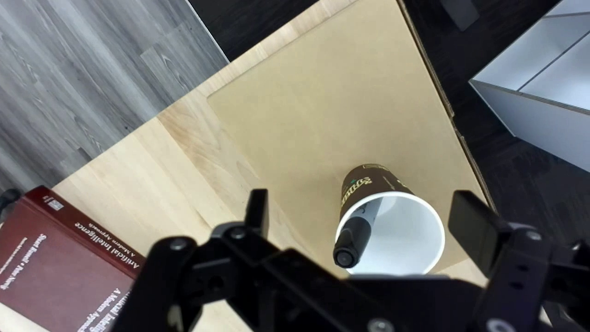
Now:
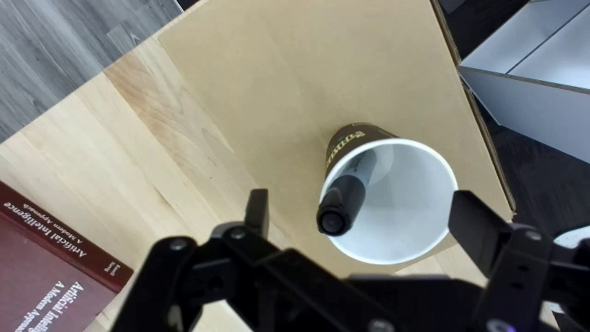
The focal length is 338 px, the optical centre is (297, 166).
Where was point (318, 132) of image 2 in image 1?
[334, 171]
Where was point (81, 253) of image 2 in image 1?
[135, 265]
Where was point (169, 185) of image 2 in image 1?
[208, 208]
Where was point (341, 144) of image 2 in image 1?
[353, 187]
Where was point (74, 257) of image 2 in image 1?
[129, 268]
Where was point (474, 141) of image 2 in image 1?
[467, 178]
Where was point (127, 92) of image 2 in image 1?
[175, 133]
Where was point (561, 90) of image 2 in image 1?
[567, 111]
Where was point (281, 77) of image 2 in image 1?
[304, 128]
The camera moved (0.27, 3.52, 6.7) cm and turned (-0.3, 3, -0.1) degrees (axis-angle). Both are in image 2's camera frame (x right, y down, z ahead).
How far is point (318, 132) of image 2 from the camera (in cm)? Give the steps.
In image 1: (334, 171)
Lens distortion: small
Corrected for the turn = (334, 171) rotated by (0.3, -3, 0.1) degrees = (316, 169)
Disparity in y = 169 − 132 = 37 px
Pixels from centre = 169 − 166 = 3 px
Depth = (focal length × move down − pixels from centre × move ahead) / disparity = (338 × 3.52 − 3 × 6.7) / 37 = (1189.76 − 20.1) / 37 = 1169.66 / 37 = 31.6 cm
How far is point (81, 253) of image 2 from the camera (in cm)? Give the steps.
In image 1: (135, 265)
Lens distortion: small
Corrected for the turn = (135, 265) rotated by (0.3, -3, 0.1) degrees = (113, 265)
Disparity in x = 113 − 81 = 32 px
Pixels from centre = 113 − 297 = -184 px
Depth = (focal length × move right − pixels from centre × move ahead) / disparity = (338 × 0.27 − (-184) × 6.7) / 32 = (91.26 − (-1232.8)) / 32 = 1324.06 / 32 = 41.4 cm
